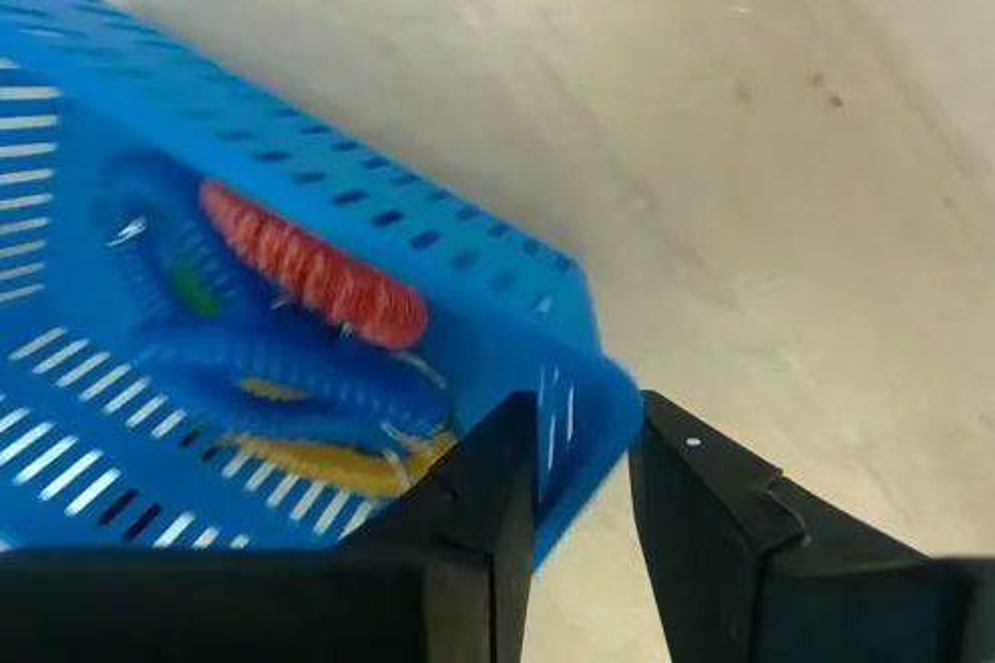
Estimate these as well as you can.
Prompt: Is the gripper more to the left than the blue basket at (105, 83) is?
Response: nope

